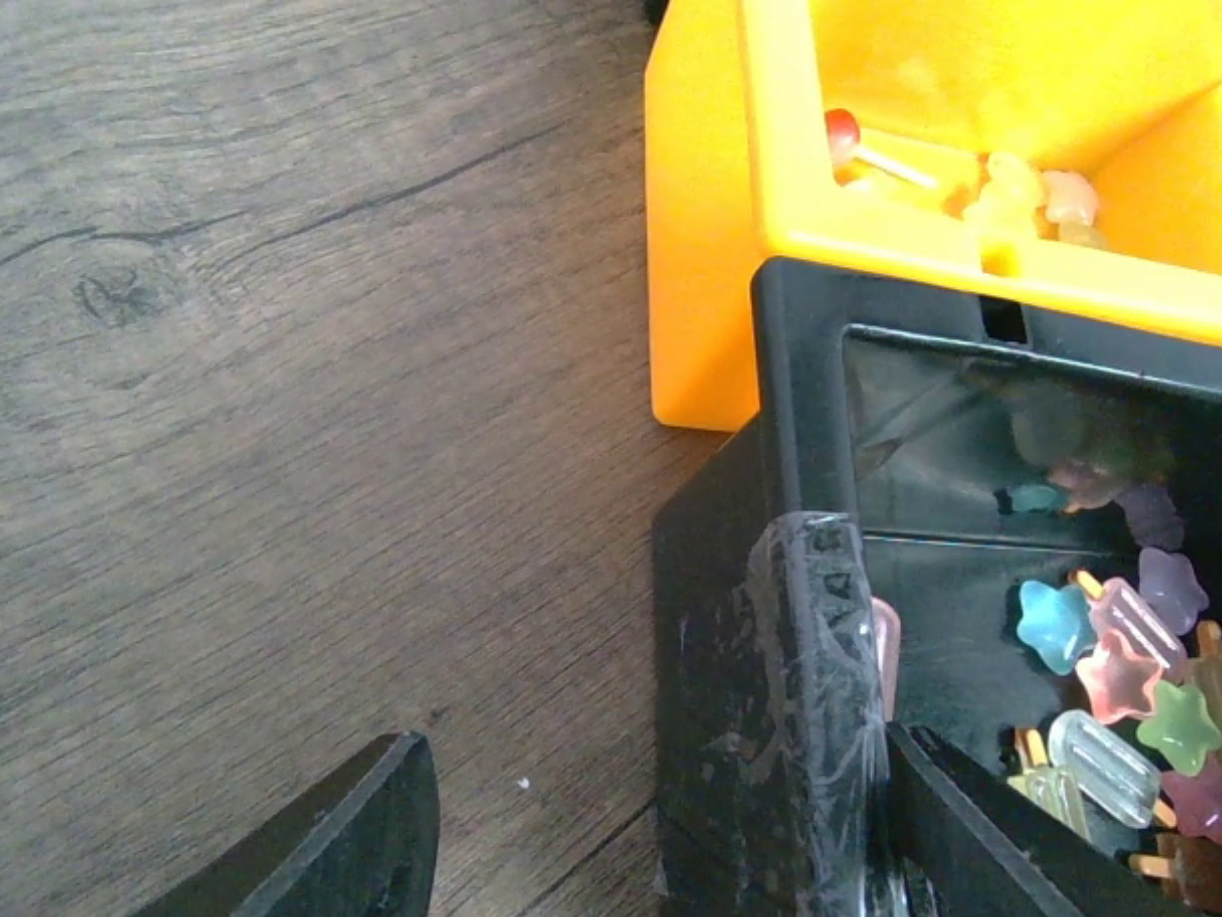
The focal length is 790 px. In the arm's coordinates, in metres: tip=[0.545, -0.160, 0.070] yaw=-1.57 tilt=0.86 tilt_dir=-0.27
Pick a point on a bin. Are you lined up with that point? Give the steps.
Bin: pixel (1132, 95)
Going straight down, the gripper lands at: (565, 785)
Offset right in the picture ≈ 0.137 m
Offset up in the picture ≈ 0.169 m
Picture right, in the arm's axes = (cos(yaw), sin(yaw)) = (cos(-1.57), sin(-1.57)) = (0.001, -1.000)
Picture up, in the arm's axes = (-sin(yaw), cos(yaw)) = (1.000, 0.001)
Move = offset right × picture right + offset up × picture up = 0.137 × (0.001, -1.000) + 0.169 × (1.000, 0.001) = (0.169, -0.137) m
Target = tip + move = (0.545, -0.160) + (0.169, -0.137) = (0.714, -0.297) m
Length of the move = √(0.169² + (-0.137)²) = 0.218 m
Lined up (within 0.02 m)? 0.218 ≥ 0.02, so no
